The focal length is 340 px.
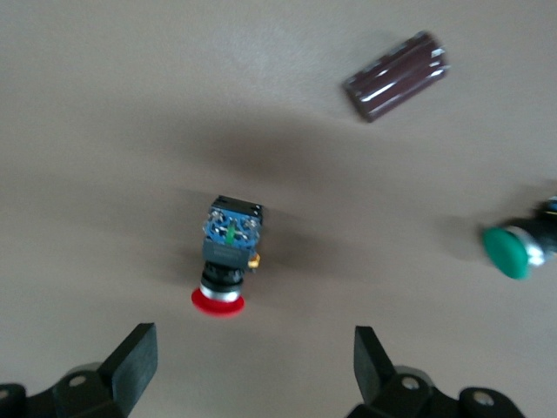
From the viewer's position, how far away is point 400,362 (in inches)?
11.00

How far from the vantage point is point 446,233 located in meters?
0.243

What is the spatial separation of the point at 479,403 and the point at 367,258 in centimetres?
15.8

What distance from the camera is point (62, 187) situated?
0.235 meters

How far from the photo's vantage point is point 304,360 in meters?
0.280

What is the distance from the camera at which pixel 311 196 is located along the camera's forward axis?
0.236m

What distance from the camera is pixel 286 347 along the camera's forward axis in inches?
10.84

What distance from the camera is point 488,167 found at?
227mm

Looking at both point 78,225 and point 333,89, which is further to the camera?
point 78,225

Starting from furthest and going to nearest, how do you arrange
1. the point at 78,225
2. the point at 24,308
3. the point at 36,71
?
the point at 24,308
the point at 78,225
the point at 36,71

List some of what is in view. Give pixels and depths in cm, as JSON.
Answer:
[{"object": "green-capped switch", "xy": [509, 251], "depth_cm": 22.3}]

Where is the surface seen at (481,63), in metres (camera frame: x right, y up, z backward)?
(0.125, 0.091, -0.207)

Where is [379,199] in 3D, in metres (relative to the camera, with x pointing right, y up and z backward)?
(0.069, 0.007, -0.236)

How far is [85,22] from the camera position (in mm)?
203

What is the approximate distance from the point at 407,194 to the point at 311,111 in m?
0.088

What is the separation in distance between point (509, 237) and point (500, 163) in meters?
0.050

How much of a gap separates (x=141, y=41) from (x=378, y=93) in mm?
147

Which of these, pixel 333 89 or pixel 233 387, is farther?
pixel 233 387
